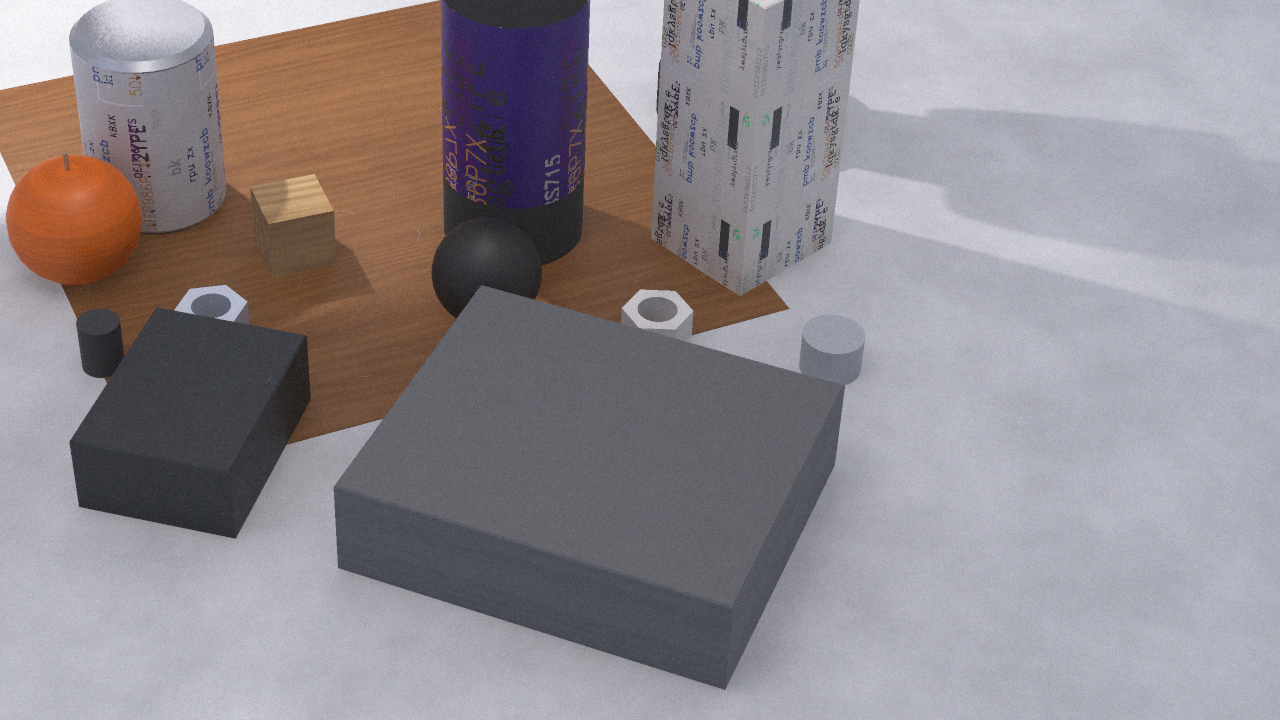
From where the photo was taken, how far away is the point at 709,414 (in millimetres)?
1097

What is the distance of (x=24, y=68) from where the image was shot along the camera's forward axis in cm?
139.2

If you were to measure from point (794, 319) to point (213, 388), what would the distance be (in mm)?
312

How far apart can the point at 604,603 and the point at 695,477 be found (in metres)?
0.075

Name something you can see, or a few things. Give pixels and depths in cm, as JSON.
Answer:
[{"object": "cap", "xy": [100, 342], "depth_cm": 116.4}, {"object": "can", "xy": [153, 106], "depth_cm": 121.5}]

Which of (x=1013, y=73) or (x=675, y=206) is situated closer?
(x=675, y=206)

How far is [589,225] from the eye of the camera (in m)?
1.295

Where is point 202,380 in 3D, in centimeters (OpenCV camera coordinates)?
(-20.7, 1.0, 111.5)

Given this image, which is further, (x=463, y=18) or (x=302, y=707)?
(x=463, y=18)

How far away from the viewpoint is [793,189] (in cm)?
123.6

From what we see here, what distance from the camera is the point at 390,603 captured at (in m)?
1.067

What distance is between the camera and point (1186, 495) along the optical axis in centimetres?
114.6

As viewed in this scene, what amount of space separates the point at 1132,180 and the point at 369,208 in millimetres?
436

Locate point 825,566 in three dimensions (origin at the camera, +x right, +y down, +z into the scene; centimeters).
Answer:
(8.6, 9.6, 109.8)

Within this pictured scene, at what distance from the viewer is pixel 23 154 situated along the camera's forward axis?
1323 mm

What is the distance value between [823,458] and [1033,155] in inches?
13.10

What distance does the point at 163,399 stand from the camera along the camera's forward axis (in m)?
1.103

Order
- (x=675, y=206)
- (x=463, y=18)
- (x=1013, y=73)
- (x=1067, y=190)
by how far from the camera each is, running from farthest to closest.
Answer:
(x=1013, y=73) > (x=1067, y=190) > (x=675, y=206) > (x=463, y=18)
